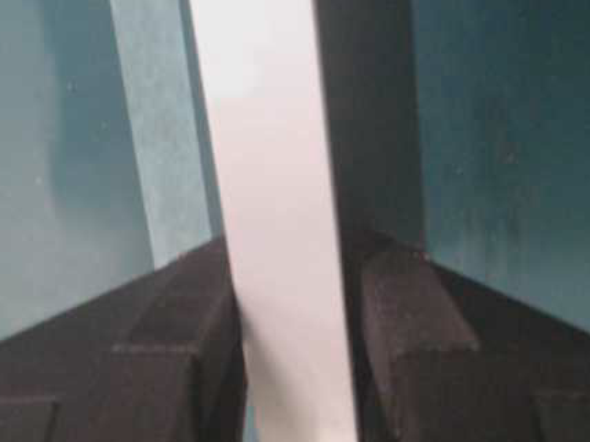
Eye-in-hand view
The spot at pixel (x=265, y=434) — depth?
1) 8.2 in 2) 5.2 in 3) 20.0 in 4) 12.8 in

2

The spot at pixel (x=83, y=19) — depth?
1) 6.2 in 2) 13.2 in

1

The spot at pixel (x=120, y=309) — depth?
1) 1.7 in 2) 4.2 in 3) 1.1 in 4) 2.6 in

2

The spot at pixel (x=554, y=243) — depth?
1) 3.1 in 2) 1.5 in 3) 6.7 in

3

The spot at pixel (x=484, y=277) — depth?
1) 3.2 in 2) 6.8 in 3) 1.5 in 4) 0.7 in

2

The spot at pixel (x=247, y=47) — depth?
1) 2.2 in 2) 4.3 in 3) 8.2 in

2

